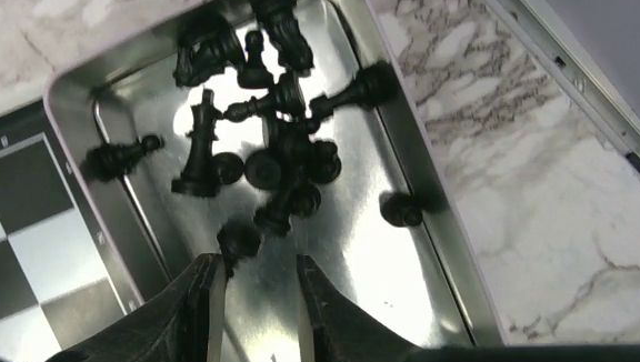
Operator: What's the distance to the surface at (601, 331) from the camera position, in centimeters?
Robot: Roughly 23.5 centimeters.
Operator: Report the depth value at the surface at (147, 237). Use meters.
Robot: I'd estimate 0.207 meters.
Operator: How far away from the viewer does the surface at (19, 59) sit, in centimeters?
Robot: 19.9 centimeters or so.
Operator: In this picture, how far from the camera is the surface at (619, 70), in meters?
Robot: Depth: 0.266 meters.
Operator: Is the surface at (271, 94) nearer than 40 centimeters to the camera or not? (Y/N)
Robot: Y
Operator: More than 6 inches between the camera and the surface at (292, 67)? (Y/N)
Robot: Y
